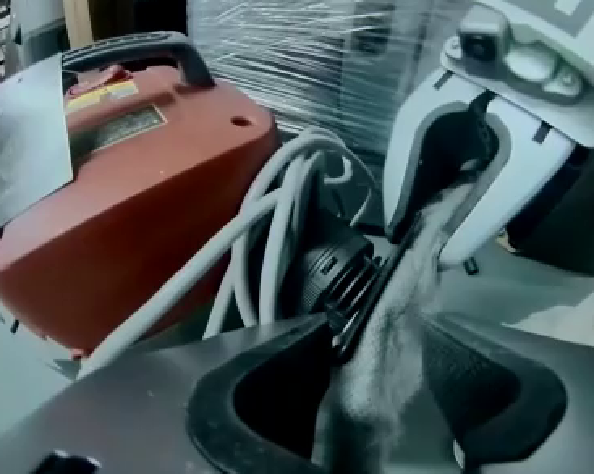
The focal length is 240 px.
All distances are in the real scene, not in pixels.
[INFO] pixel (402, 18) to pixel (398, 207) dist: 31.0 centimetres
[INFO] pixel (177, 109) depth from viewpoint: 12.7 centimetres
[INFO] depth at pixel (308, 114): 39.7 centimetres
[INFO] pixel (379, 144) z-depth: 39.9 centimetres
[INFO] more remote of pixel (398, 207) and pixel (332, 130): pixel (332, 130)
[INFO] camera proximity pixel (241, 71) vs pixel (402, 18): pixel (402, 18)
